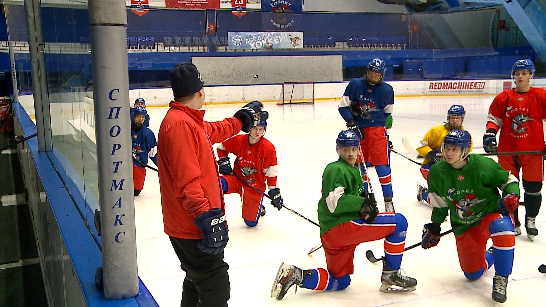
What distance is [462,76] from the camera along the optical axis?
19453mm

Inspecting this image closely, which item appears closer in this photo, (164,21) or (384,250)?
(384,250)

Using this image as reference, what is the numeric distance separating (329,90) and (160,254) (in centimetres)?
1448

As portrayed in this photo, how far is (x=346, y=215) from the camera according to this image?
2891 millimetres

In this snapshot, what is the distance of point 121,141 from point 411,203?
13.2 feet

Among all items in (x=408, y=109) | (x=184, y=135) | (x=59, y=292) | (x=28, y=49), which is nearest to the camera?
(x=184, y=135)

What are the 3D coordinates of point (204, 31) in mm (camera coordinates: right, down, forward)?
(-2501, -4476, 19266)

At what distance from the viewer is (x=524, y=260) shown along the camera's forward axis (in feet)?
11.5

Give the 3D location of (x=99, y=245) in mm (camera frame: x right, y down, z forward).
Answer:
(-611, 324, 1846)

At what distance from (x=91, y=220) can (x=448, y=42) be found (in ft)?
74.9

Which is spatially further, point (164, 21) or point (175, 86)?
point (164, 21)

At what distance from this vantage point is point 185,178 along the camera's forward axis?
1.80m

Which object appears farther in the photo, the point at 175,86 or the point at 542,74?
the point at 542,74

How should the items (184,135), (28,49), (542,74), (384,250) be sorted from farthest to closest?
(542,74) > (28,49) > (384,250) > (184,135)

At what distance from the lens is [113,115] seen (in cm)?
145

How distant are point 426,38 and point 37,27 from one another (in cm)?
2057

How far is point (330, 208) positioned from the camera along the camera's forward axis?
284cm

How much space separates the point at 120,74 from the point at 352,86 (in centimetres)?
365

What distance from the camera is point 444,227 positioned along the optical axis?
4.29m

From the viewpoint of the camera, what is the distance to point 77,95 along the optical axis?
2.05 meters

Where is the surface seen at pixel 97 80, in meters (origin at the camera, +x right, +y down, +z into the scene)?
(-0.48, -0.20, 1.42)

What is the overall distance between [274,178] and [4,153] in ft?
22.6

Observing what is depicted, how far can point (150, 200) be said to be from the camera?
17.1 feet
